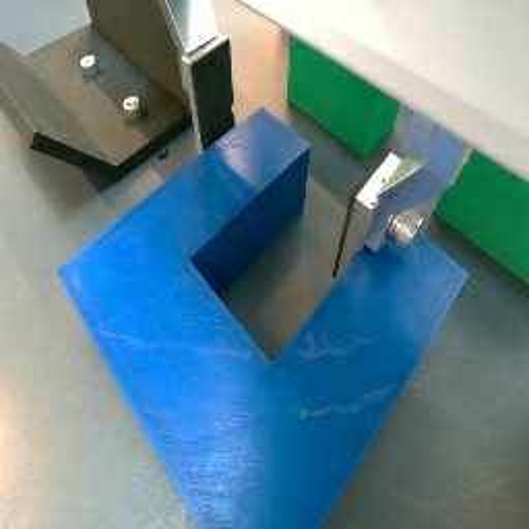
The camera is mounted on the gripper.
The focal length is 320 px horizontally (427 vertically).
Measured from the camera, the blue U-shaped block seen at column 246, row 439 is 86 mm away.
